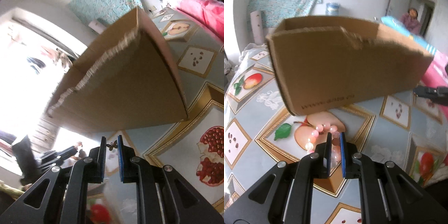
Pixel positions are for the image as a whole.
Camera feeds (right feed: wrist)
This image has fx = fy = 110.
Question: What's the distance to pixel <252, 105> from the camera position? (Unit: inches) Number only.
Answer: 5.8

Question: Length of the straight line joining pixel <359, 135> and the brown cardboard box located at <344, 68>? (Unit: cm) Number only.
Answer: 9.0

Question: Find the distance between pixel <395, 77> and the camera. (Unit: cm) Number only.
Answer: 14.6

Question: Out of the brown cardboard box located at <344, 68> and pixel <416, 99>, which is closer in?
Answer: brown cardboard box located at <344, 68>

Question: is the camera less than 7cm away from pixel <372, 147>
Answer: no

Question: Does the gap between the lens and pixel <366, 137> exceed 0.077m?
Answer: yes

